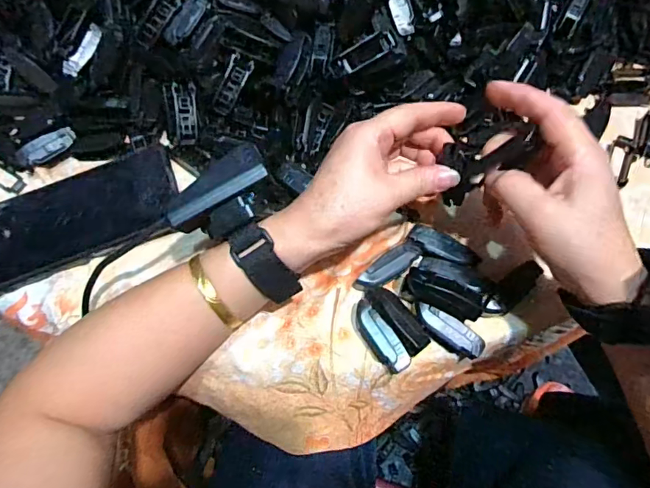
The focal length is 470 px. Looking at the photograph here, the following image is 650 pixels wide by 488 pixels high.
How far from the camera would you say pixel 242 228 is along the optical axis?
0.286 metres

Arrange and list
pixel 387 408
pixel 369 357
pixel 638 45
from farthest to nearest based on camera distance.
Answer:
pixel 638 45 > pixel 387 408 > pixel 369 357

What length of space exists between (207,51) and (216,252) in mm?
181

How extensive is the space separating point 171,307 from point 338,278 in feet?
0.393

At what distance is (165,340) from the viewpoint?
0.987 feet

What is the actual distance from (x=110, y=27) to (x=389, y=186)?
0.927 feet

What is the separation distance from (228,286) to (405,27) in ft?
0.801

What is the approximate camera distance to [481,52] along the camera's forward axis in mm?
399

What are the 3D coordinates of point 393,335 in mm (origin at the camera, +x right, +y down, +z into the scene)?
(48, 64, 328)

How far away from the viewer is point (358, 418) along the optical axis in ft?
1.207

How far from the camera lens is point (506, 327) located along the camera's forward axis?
1.137 feet

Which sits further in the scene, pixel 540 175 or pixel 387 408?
pixel 387 408

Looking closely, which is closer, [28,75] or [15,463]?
[15,463]

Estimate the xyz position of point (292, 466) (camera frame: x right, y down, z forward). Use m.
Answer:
(-0.027, 0.181, 0.382)

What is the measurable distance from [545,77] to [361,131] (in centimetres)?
21.7

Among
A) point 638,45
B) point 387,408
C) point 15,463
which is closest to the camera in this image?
point 15,463

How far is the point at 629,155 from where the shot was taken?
1.306ft

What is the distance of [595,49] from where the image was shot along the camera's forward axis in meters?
0.411

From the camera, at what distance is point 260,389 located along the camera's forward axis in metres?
0.341

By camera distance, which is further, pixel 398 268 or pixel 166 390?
pixel 398 268

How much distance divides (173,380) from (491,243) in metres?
0.258

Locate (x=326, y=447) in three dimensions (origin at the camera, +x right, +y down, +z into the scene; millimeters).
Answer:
(1, 157, 363)

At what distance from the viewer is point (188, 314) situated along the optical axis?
0.307 meters
